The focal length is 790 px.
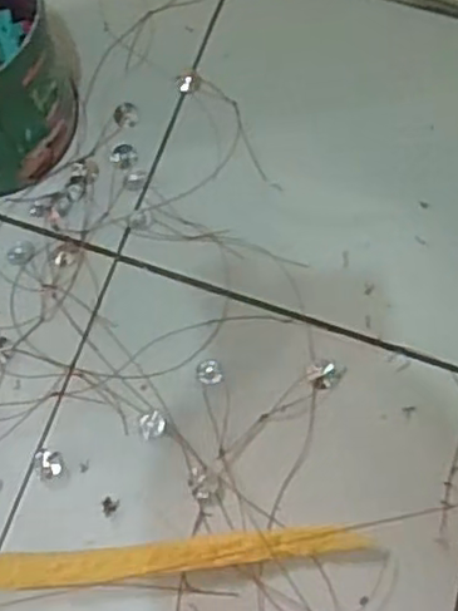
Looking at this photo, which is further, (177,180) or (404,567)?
(177,180)

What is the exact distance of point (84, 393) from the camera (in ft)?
1.885

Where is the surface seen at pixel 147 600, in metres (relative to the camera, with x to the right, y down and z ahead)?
(-0.055, 0.193, 0.538)

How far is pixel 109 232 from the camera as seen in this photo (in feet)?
1.978

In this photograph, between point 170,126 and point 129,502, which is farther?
point 170,126

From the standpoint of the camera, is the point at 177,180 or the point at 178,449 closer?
the point at 178,449

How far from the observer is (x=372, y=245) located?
611 mm

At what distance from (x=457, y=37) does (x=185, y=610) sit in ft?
1.620

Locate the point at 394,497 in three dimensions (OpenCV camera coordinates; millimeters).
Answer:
(112, 130, 563)

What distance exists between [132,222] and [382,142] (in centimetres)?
21.1

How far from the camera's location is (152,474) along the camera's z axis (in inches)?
22.10

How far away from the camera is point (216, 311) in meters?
0.593

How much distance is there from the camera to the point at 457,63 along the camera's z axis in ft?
2.166

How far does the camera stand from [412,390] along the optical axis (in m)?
0.582

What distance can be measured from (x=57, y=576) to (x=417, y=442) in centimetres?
26.2

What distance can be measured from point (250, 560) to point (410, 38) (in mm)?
440

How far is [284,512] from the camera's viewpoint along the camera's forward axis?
21.89 inches

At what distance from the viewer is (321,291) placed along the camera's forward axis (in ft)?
1.968

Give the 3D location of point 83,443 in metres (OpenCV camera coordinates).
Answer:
(-0.103, 0.097, 0.565)

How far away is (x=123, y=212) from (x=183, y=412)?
6.33 inches

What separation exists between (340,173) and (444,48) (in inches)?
5.90
